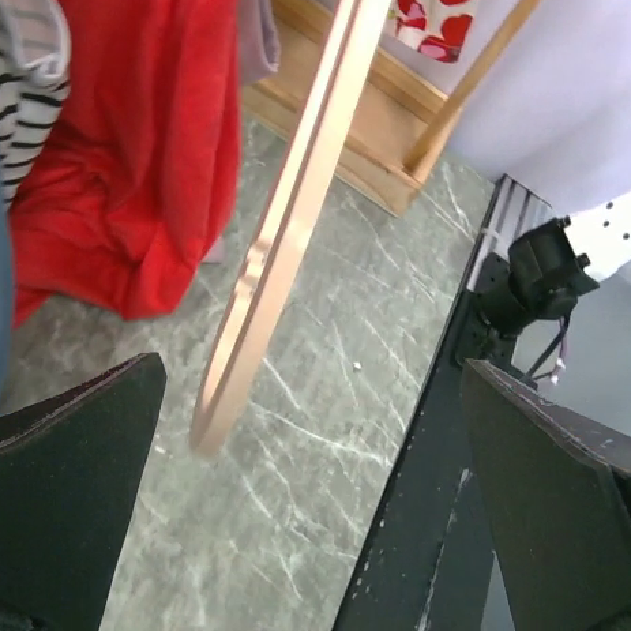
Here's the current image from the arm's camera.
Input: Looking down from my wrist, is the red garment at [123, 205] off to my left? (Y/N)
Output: Y
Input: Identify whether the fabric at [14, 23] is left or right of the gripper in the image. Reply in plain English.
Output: The fabric at [14, 23] lies to the gripper's left.
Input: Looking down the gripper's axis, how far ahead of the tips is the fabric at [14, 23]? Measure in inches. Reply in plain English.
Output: To be level with the fabric at [14, 23], the gripper must still advance 6.1 inches.
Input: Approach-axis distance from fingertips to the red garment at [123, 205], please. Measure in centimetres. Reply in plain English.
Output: The approach-axis offset between the TCP and the red garment at [123, 205] is 23.3 centimetres.
